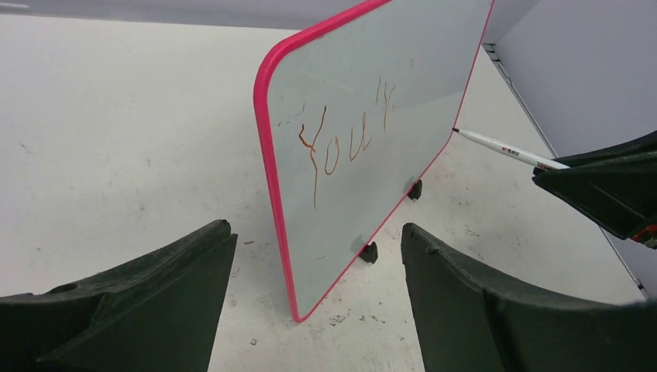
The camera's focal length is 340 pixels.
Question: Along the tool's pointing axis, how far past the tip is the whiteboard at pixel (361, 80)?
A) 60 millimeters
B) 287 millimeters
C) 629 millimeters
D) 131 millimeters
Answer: D

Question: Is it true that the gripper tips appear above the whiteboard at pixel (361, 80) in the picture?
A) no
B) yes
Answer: A

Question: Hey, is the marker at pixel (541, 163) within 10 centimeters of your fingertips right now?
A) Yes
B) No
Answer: B

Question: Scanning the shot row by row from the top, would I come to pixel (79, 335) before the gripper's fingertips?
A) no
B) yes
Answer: A

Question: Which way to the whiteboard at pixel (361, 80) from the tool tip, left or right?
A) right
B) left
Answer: A

